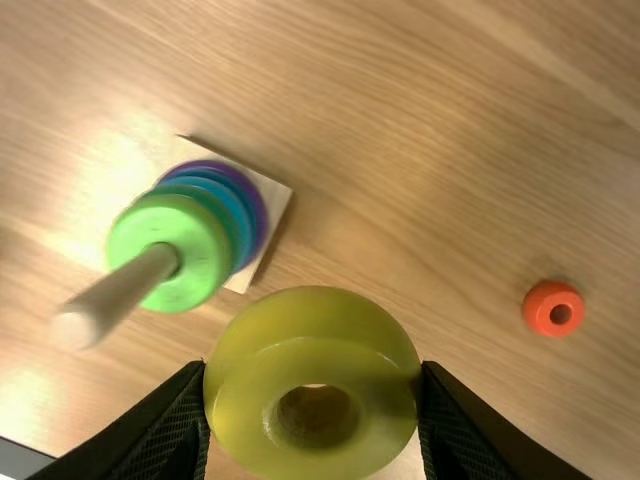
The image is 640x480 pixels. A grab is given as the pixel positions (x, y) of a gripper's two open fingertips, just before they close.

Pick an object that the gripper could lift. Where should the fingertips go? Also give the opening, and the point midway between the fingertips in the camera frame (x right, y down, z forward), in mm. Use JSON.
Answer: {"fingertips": [[75, 253], [158, 331]], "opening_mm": 37, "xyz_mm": [-66, 18, 130]}

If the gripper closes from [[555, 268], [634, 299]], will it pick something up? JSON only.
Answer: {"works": false, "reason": "slips"}

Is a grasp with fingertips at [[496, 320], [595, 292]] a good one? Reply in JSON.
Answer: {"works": true}

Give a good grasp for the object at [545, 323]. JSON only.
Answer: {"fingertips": [[520, 336], [573, 271]]}

